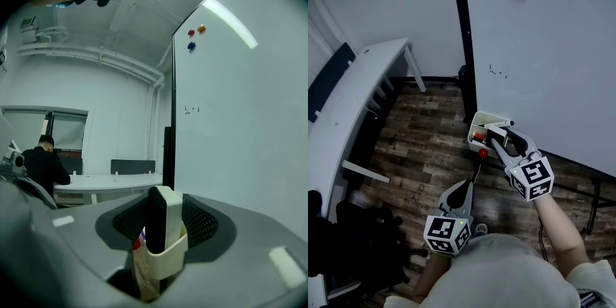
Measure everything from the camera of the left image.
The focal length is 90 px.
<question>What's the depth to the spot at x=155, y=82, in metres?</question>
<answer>Estimated at 1.760 m.</answer>
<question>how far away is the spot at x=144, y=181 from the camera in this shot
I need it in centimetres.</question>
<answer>119.0 cm.</answer>
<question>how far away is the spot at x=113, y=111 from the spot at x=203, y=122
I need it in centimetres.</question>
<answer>I get 183.2 cm.</answer>
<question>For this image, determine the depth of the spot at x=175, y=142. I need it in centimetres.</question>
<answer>About 21.3 cm from the camera.</answer>
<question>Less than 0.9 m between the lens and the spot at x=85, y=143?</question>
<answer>no</answer>
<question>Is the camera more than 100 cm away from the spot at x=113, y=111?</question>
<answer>yes</answer>
